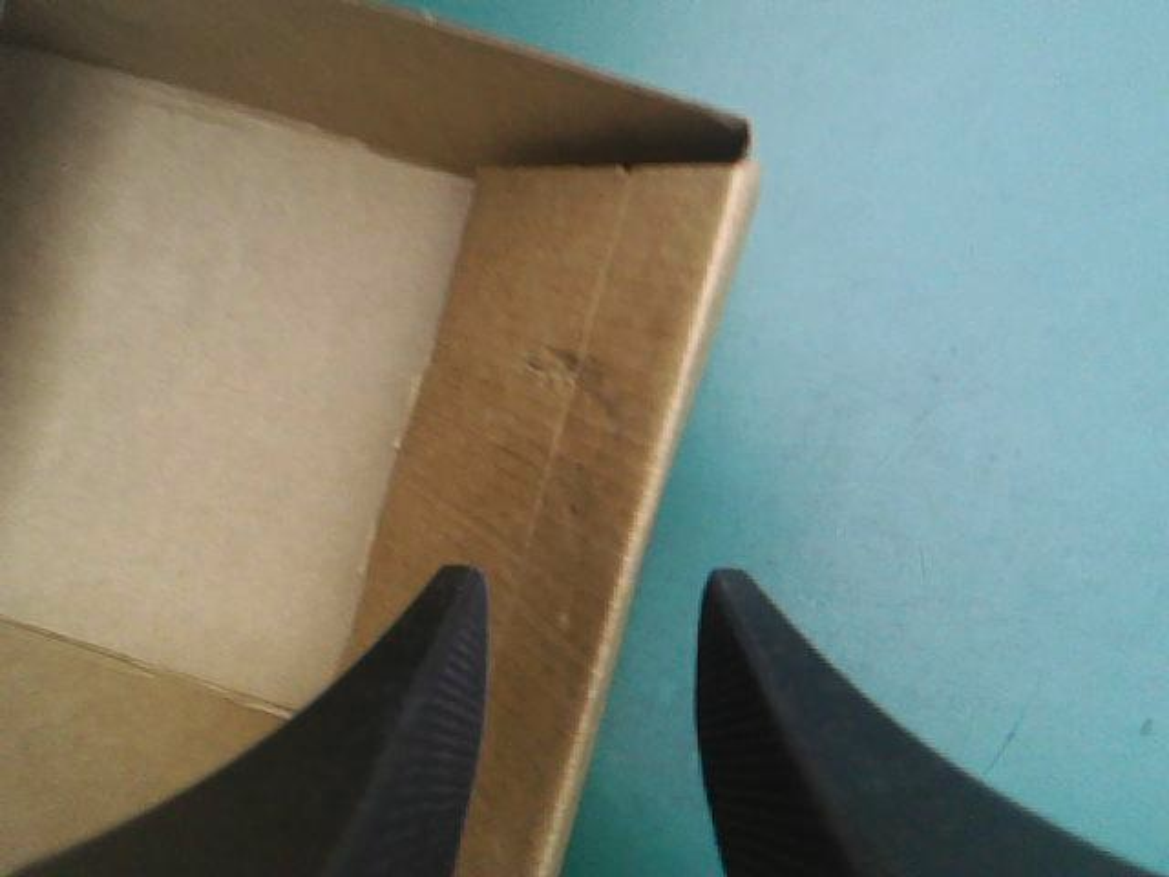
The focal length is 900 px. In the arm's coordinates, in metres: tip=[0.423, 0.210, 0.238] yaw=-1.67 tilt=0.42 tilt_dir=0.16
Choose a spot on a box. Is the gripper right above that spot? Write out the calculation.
Box: pixel (362, 278)
Going straight down, the gripper lands at: (612, 586)
Gap right in the image ≈ -0.080 m
Gap up in the image ≈ 0.070 m
Image right, in the arm's axes = (cos(yaw), sin(yaw)) = (cos(-1.67), sin(-1.67)) = (-0.099, -0.995)
Image up, in the arm's axes = (-sin(yaw), cos(yaw)) = (0.995, -0.099)
Move = gap right × image right + gap up × image up = -0.080 × (-0.099, -0.995) + 0.070 × (0.995, -0.099) = (0.078, 0.073) m
New position = tip + move = (0.423, 0.210) + (0.078, 0.073) = (0.501, 0.283) m
Distance to move = √(0.078² + 0.073²) = 0.107 m
Lined up (within 0.02 m)? 0.107 ≥ 0.02, so no
